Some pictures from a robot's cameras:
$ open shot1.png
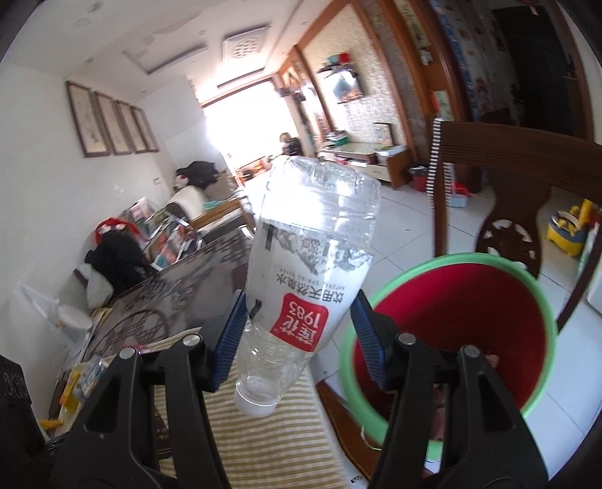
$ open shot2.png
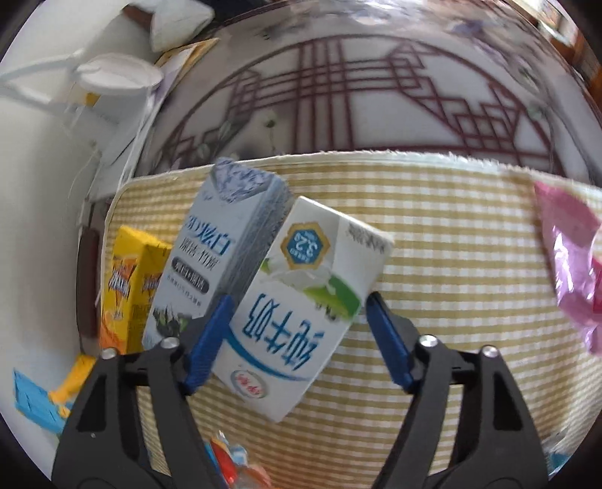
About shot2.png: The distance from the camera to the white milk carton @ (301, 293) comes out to 0.1 metres.
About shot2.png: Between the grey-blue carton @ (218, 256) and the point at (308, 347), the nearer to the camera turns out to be the point at (308, 347).
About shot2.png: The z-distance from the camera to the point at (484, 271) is 0.1 metres.
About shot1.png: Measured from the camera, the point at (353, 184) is 0.1 metres away.
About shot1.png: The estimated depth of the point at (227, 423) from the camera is 0.2 metres.
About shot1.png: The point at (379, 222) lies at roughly 1.9 metres from the camera.
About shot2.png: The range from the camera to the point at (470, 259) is 0.1 metres.
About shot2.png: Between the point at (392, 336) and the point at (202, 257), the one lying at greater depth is the point at (202, 257).
